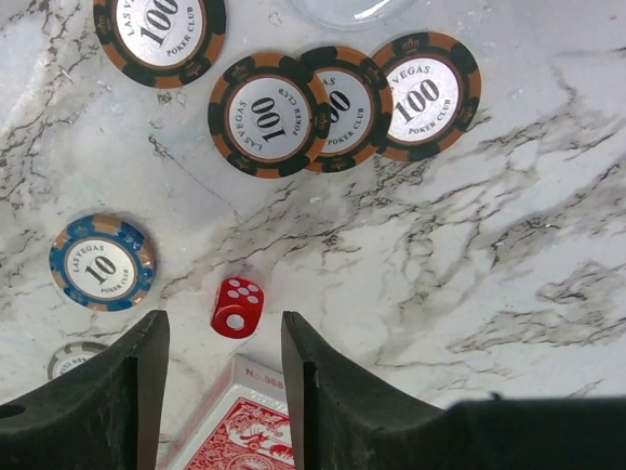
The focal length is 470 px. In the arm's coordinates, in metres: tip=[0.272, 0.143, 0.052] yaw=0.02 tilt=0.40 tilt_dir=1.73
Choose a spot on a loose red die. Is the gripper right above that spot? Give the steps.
Loose red die: pixel (238, 307)
Going straight down, the gripper lands at: (236, 262)
Gap right in the picture ≈ 0.002 m
Gap up in the picture ≈ -0.011 m
Picture right, in the arm's axes = (cos(yaw), sin(yaw)) = (cos(0.02), sin(0.02)) = (1.000, 0.020)
Picture up, in the arm's axes = (-sin(yaw), cos(yaw)) = (-0.020, 1.000)
Move = gap right × picture right + gap up × picture up = 0.002 × (1.000, 0.020) + (-0.011) × (-0.020, 1.000) = (0.002, -0.011) m
Goal = tip + move = (0.272, 0.143) + (0.002, -0.011) = (0.274, 0.132) m
Distance to move = √(0.002² + (-0.011)²) = 0.011 m
Lined up (within 0.02 m)? 0.011 < 0.02, so yes
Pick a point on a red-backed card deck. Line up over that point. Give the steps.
Red-backed card deck: pixel (242, 455)
Going straight down, the gripper lands at: (236, 262)
Gap right in the picture ≈ 0.002 m
Gap up in the picture ≈ -0.092 m
Picture right, in the arm's axes = (cos(yaw), sin(yaw)) = (cos(0.02), sin(0.02)) = (1.000, 0.020)
Picture up, in the arm's axes = (-sin(yaw), cos(yaw)) = (-0.020, 1.000)
Move = gap right × picture right + gap up × picture up = 0.002 × (1.000, 0.020) + (-0.092) × (-0.020, 1.000) = (0.004, -0.092) m
Goal = tip + move = (0.272, 0.143) + (0.004, -0.092) = (0.276, 0.051) m
Distance to move = √(0.004² + (-0.092)²) = 0.092 m
Lined up before moving (within 0.02 m)? 0.092 ≥ 0.02, so no
